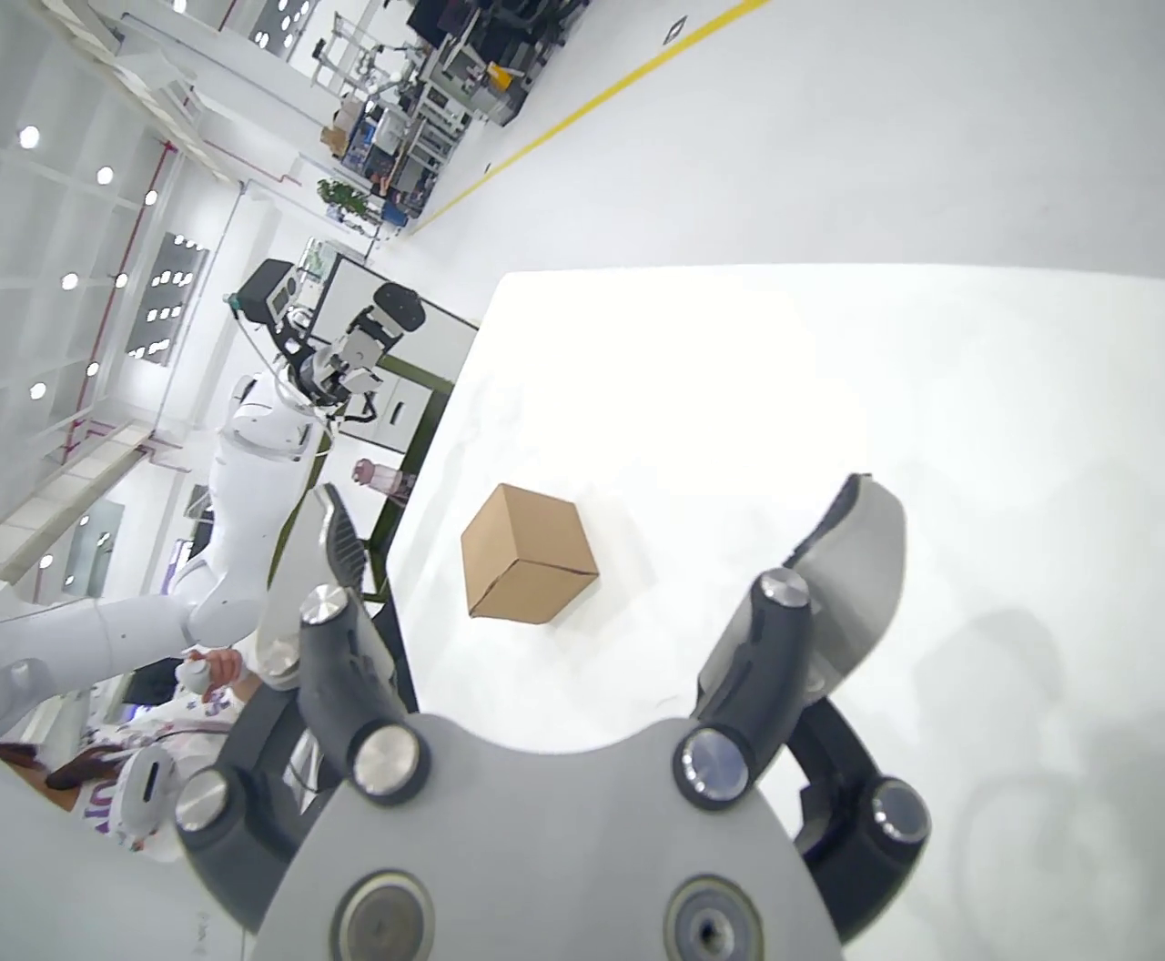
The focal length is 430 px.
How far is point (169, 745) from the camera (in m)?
0.784
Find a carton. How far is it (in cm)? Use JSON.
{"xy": [526, 565], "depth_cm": 33.1}
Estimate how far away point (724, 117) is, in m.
1.418
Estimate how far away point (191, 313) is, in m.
5.633
